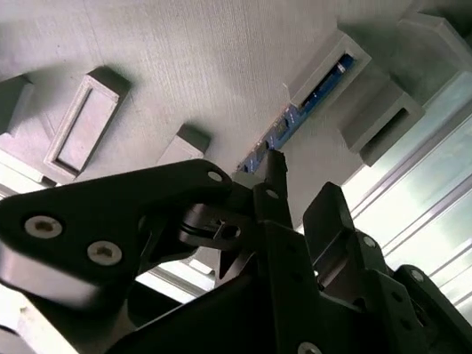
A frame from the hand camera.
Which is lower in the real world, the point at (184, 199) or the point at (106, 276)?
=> the point at (184, 199)
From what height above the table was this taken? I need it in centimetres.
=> 17.5 centimetres
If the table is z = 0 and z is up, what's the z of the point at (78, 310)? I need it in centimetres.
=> 13.0 centimetres
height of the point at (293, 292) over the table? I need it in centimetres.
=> 12.0 centimetres
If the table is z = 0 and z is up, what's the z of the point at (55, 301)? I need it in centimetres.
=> 13.0 centimetres
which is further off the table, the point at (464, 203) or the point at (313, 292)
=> the point at (313, 292)
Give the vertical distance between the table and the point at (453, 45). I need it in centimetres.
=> 3.8 centimetres
